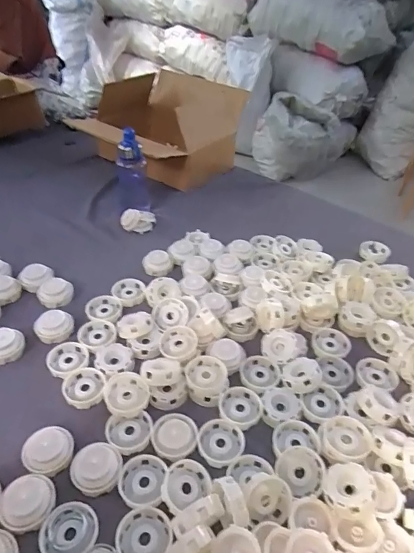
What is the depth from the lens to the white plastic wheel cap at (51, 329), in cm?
69.4
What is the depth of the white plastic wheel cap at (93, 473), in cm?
51.3
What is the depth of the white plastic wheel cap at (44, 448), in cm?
52.2
